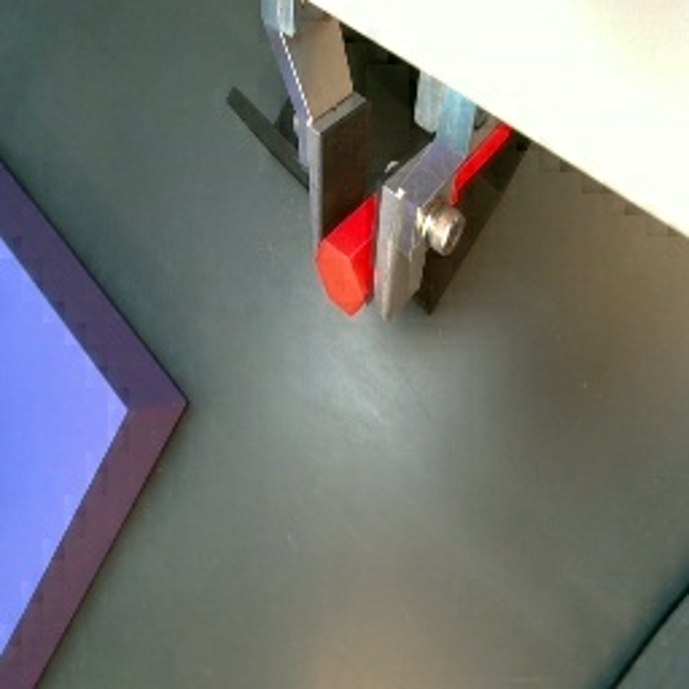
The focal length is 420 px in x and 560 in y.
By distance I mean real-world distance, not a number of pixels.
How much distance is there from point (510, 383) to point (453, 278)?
49 millimetres

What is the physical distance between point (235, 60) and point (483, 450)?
0.223 metres

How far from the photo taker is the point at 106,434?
0.209 m

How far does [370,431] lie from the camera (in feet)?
0.752

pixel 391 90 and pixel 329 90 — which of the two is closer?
pixel 329 90

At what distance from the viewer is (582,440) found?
0.202 meters

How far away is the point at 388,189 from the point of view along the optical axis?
0.117 meters

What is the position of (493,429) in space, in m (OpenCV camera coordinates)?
(0.080, 0.031, 0.213)

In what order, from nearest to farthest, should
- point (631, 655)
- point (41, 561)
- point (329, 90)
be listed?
1. point (329, 90)
2. point (631, 655)
3. point (41, 561)

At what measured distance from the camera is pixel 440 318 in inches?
8.70

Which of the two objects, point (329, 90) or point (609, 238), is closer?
point (329, 90)

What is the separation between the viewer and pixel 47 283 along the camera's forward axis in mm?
232

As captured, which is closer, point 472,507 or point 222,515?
point 472,507

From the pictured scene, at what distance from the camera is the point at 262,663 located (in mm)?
242

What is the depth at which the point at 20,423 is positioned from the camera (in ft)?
0.735

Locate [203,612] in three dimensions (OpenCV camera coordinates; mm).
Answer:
(-80, 120, 252)

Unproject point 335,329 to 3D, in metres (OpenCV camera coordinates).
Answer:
(-0.001, -0.007, 0.236)

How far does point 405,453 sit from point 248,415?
0.301 feet

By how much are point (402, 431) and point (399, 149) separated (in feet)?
0.367

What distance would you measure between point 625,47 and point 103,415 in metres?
0.225

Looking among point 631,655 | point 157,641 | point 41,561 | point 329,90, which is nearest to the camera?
point 329,90

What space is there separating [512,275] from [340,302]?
106 mm

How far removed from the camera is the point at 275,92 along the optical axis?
0.248 meters
